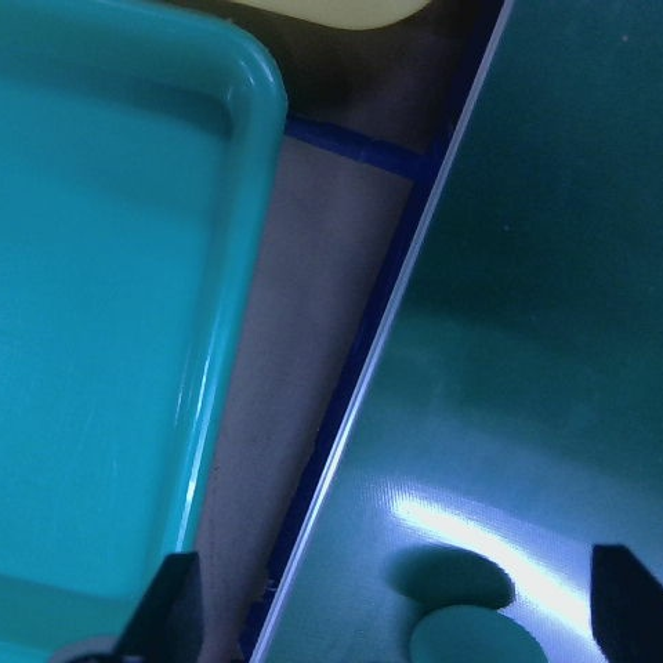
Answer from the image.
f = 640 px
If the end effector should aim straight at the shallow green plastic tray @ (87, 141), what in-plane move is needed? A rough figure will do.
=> Shift 11 centimetres left and 12 centimetres up.
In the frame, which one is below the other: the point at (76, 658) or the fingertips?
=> The point at (76, 658) appears below the fingertips in the frame.
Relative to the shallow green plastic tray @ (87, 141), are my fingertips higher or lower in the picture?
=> In the picture, the fingertips appear lower than the shallow green plastic tray @ (87, 141).
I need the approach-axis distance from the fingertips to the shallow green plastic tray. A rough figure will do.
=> 9 centimetres in the pointing direction.
